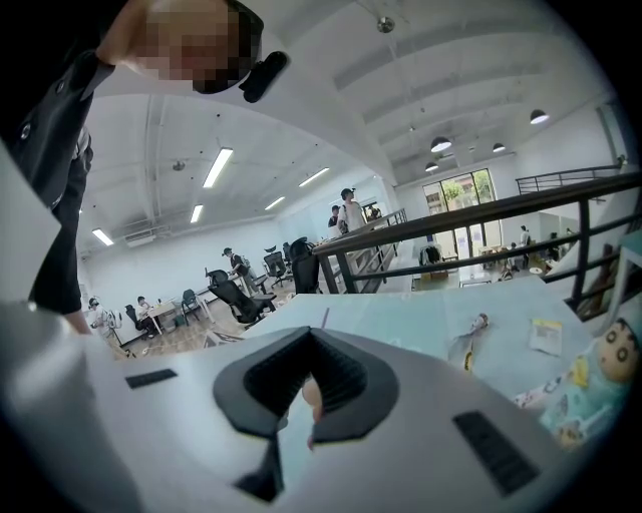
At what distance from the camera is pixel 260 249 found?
21.683 feet

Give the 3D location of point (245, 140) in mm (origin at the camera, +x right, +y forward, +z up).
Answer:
(-1575, 2788, 2636)

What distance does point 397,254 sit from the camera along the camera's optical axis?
10.033 feet

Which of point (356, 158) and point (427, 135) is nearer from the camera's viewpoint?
point (356, 158)

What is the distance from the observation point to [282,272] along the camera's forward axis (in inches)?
165.71

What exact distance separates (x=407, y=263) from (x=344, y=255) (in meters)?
2.463

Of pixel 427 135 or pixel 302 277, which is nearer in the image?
pixel 302 277

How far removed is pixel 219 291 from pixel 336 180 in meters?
5.236

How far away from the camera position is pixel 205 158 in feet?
8.852

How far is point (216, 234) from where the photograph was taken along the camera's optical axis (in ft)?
18.114

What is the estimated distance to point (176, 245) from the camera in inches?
176.94

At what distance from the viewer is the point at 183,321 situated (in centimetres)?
385.8

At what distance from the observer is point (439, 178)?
4717 millimetres

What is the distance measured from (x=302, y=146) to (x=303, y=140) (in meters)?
0.273

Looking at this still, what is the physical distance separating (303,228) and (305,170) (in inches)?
92.21

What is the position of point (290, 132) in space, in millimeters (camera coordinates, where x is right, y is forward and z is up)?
(-585, 3081, 3020)

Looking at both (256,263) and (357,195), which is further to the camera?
(256,263)

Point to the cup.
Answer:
(313, 396)
